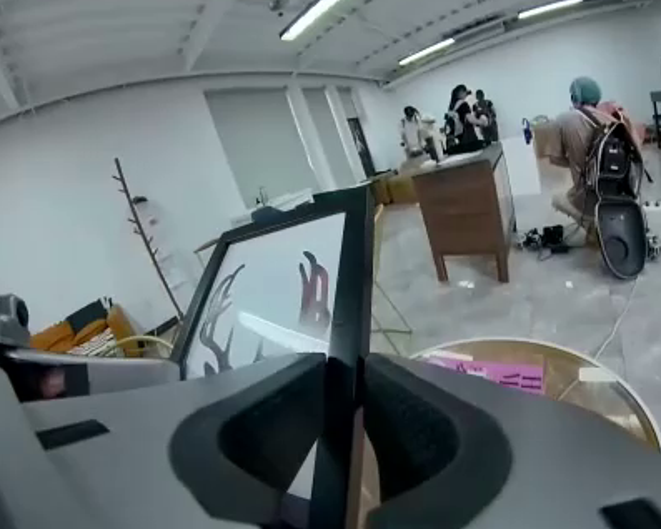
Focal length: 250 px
<question>What's the depth of the spot at 265,64 in this frame? Reply in plain English.</question>
<answer>Its depth is about 3.00 metres.</answer>
<question>How far is the spot at 555,288 from where the picture was taken? Reply in plain English.</question>
<answer>I'd estimate 1.06 metres.</answer>
<question>please estimate depth for the spot at 388,85
Reply in plain English.</question>
<answer>It's 4.69 metres away.</answer>
<question>Could you tell me how far apart the spot at 445,207 and the spot at 555,288 really are? Reply in plain English.</question>
<answer>roughly 0.76 metres</answer>
